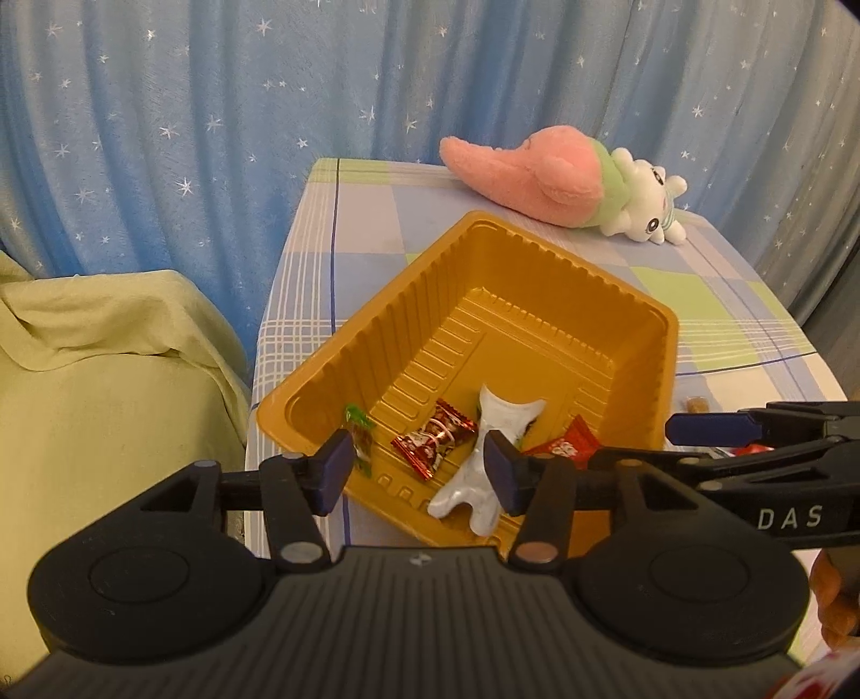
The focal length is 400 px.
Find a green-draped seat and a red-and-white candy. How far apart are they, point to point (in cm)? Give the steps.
Green-draped seat: at (108, 387), depth ≈ 60.2 cm
Red-and-white candy: at (434, 439), depth ≈ 25.0 cm
Difference across the image ≈ 61.5 cm
Depth difference = 60.2 - 25.0 = 35.2 cm
Straight-line distance = √(difference across the image² + depth difference²) = √(61.5² + 35.2²) = 70.9 cm
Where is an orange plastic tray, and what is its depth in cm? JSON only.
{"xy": [543, 258], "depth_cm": 33.6}
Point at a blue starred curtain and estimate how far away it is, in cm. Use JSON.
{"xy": [215, 108], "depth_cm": 51.6}
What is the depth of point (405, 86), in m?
0.55
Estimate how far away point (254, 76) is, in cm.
48.8
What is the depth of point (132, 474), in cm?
50.9
